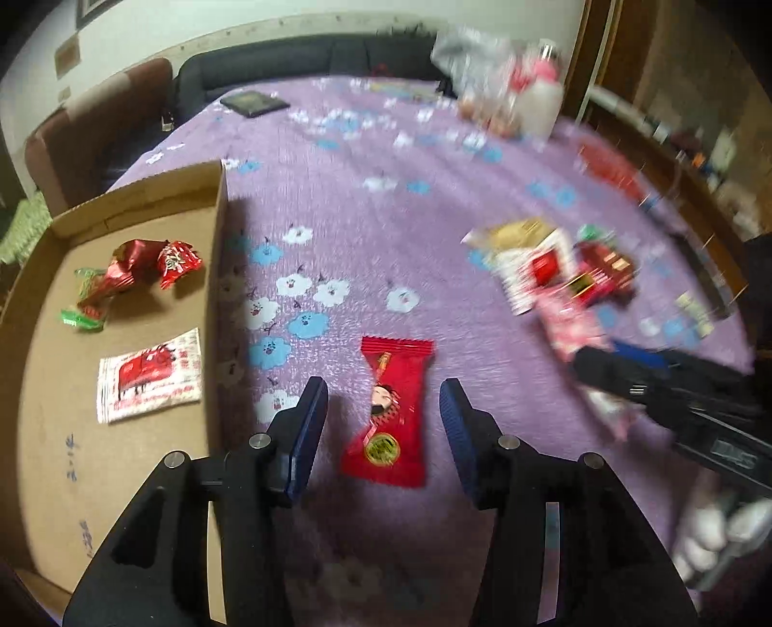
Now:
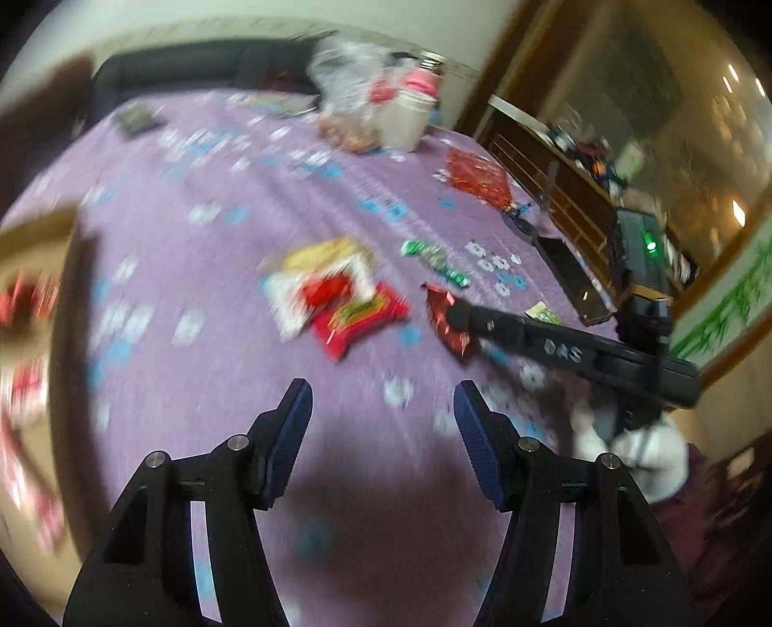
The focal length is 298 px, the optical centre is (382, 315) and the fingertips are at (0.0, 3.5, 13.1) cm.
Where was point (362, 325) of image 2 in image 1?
[582, 303]
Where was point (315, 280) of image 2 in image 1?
[539, 254]
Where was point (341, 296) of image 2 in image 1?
[556, 274]
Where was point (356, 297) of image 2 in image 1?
[566, 276]
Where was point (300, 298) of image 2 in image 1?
[530, 271]
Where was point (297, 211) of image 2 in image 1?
[477, 189]
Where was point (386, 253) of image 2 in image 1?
[571, 236]
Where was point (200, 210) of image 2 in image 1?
[374, 181]
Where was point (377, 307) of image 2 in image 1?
[590, 286]
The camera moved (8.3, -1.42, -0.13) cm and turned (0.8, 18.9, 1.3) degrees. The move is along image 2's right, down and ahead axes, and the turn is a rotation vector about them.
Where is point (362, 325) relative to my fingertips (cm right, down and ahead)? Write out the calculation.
In image 1: (582, 303)
Lens distortion: too large to triangulate
Depth by eye ≈ 20.1 cm
Right of the camera = (x - centre x) · depth / focal length = (362 - 382) · 20.1 / 298 = -1.3 cm
Down from the camera = (y - centre y) · depth / focal length = (325 - 315) · 20.1 / 298 = 0.7 cm
Offset = (right, down, depth) - fingertips = (-1.3, 0.7, 20.1) - (0.0, 3.5, 13.1) = (-1.3, -2.8, 7.0) cm
Would closing now pinch that exact spot? no
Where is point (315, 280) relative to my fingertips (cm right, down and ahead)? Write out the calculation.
In image 1: (539, 254)
Lens distortion: too large to triangulate
Depth by eye ≈ 19.6 cm
Right of the camera = (x - centre x) · depth / focal length = (315 - 382) · 19.6 / 298 = -4.4 cm
Down from the camera = (y - centre y) · depth / focal length = (280 - 315) · 19.6 / 298 = -2.3 cm
Offset = (right, down, depth) - fingertips = (-4.4, -2.3, 19.6) - (0.0, 3.5, 13.1) = (-4.4, -5.8, 6.5) cm
Would closing now pinch that exact spot? no
